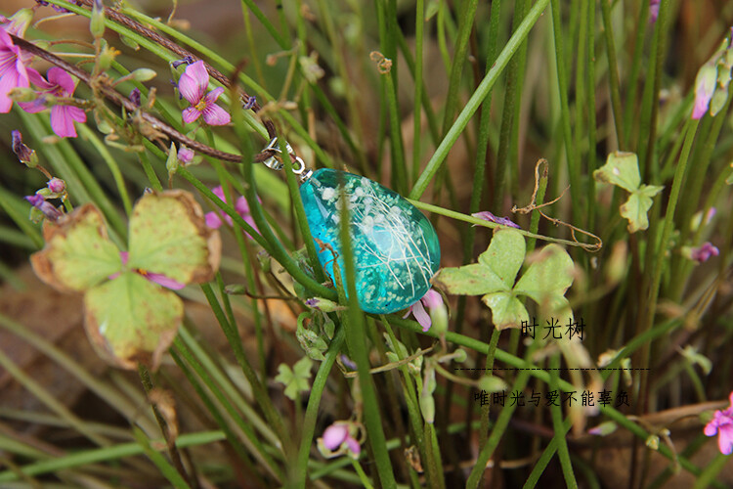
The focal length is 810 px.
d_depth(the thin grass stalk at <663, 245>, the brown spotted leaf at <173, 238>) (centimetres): 3
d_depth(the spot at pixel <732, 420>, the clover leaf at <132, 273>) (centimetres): 3
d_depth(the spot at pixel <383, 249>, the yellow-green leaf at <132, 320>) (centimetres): 3
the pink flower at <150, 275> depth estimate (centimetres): 13
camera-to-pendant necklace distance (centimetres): 14
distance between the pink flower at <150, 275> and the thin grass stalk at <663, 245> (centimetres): 9
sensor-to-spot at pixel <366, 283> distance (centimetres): 14
